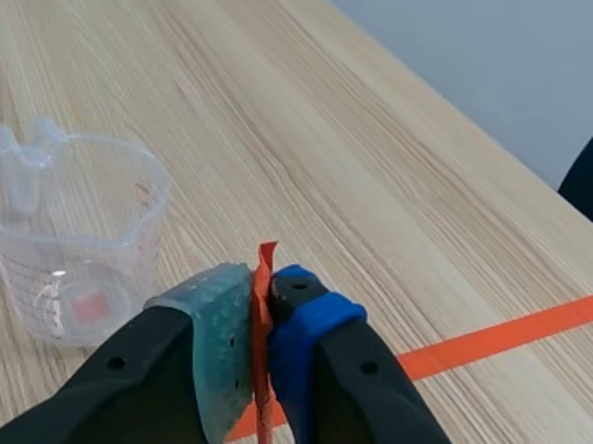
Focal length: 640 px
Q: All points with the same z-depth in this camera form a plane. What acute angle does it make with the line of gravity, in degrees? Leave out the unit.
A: 37
